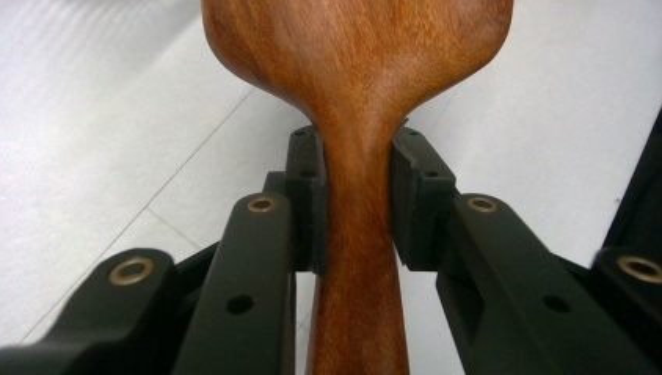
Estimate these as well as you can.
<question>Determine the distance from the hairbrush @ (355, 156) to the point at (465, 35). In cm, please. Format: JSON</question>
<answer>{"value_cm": 4.2}</answer>
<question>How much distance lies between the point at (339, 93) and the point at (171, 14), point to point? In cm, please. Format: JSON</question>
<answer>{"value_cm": 15.8}</answer>
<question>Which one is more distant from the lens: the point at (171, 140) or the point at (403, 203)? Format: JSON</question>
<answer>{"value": "point at (171, 140)"}</answer>
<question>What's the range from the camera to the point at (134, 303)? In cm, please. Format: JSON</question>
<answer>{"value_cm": 5.4}</answer>
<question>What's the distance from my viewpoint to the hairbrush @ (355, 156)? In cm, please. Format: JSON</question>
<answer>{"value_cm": 9.2}</answer>
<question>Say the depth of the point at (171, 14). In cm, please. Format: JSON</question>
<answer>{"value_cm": 19.3}</answer>
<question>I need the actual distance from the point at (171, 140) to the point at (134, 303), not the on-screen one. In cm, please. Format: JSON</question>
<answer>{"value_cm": 13.7}</answer>
